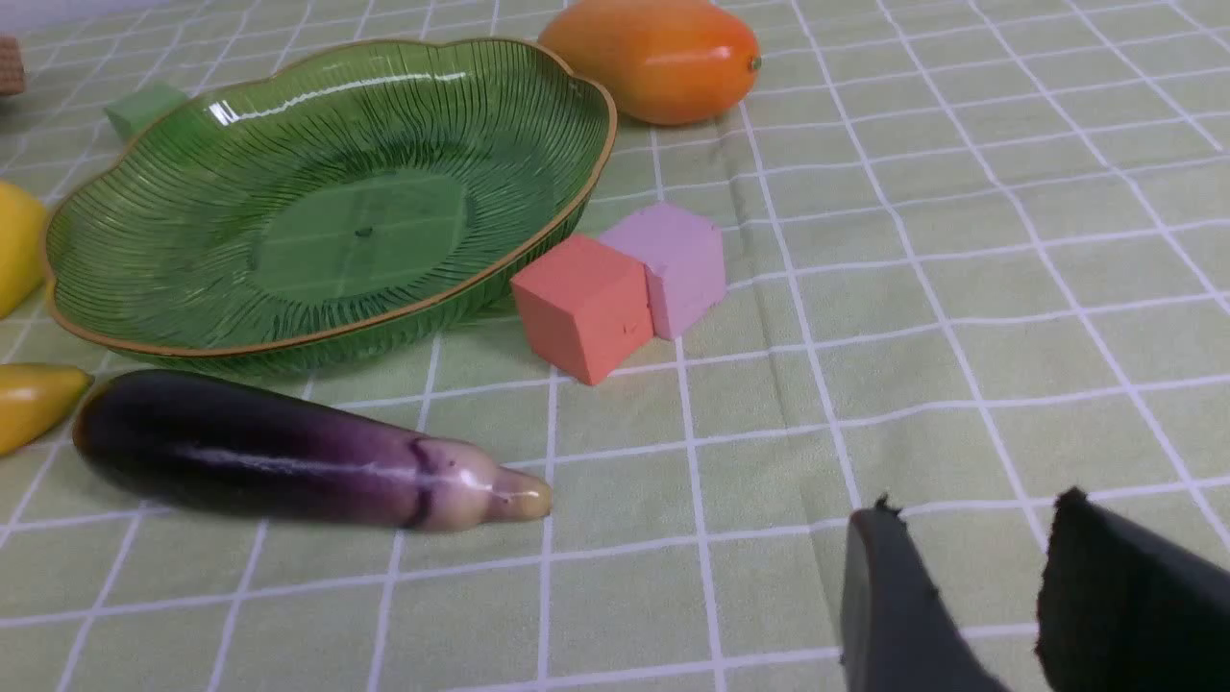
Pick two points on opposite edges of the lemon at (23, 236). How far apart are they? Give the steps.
True size ≈ 5.2 cm
Opposite edges: (23, 190), (23, 300)
Size in pixels = 300 − 190 = 110 px
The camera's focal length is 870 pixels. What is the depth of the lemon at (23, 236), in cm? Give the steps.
Depth = focal length × true size / size in pixels = 870 × 5.2 / 110 = 41.1 cm
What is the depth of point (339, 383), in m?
0.340
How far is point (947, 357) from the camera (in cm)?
30.5
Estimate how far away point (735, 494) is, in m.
0.274
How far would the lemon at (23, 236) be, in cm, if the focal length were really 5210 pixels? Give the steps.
Depth = focal length × true size / size in pixels = 5210 × 5.2 / 110 = 246.3 cm
